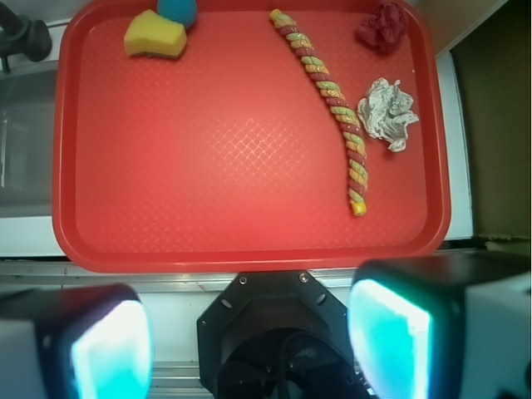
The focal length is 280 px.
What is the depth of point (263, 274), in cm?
26.6
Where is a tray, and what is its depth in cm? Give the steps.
Pixel: (250, 241)
Edge pixels: (55, 136), (443, 136)
Size in the image = 443 − 55 = 388 px
True size ≈ 40.8 cm
Distance from the camera = focal length × true size / size in the image = 280 × 40.8 / 388 = 29.4 cm
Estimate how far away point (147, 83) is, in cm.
28.6
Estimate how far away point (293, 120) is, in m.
0.286
